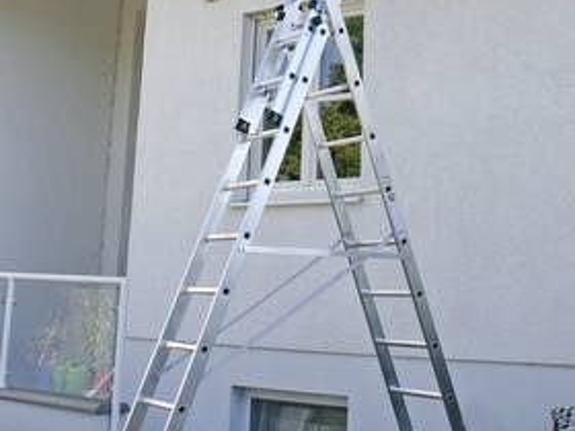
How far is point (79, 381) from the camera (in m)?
6.684
